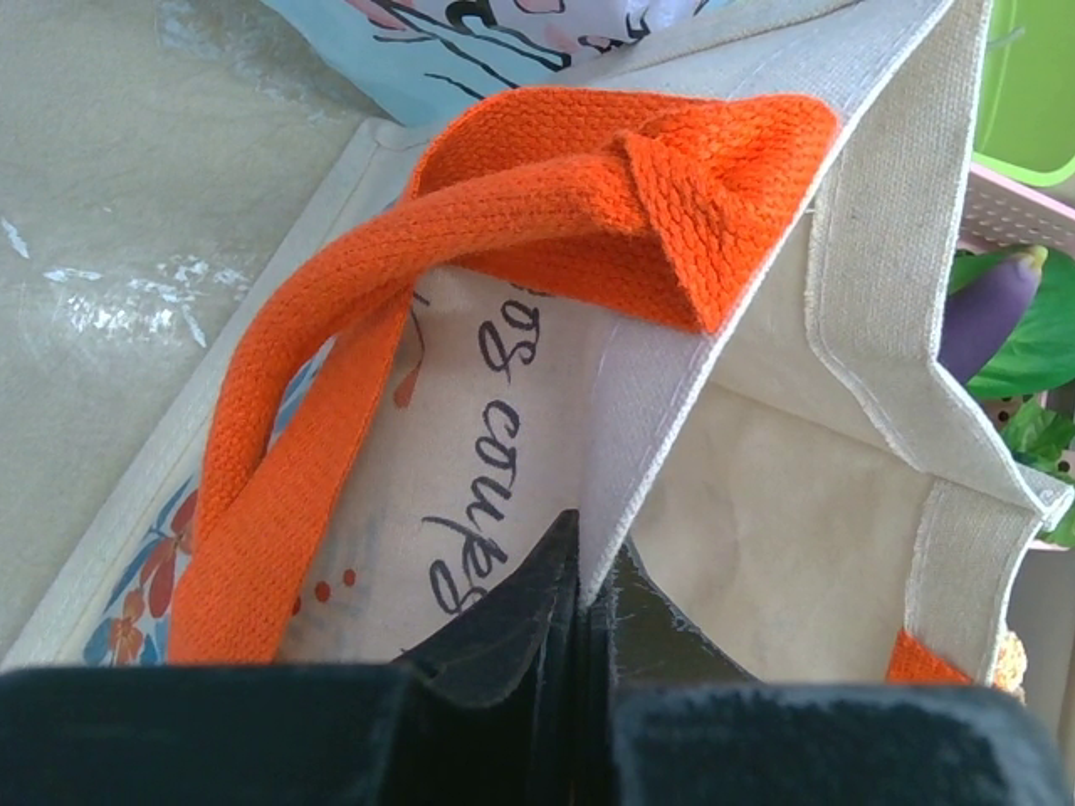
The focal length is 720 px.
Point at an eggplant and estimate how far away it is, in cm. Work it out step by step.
Pixel: (990, 303)
Endpoints: (969, 283), (1014, 328)
Span in pixels = sqrt((1014 - 969)^2 + (328 - 283)^2) = 64 px
Physical span: about 3.6 cm
Depth = focal length * physical span / span in pixels = 720 * 3.6 / 64 = 40.5 cm
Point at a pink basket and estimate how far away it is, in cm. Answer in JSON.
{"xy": [1010, 214], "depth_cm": 43.8}
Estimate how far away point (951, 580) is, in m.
0.18
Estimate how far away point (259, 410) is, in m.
0.13
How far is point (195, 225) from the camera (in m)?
0.29
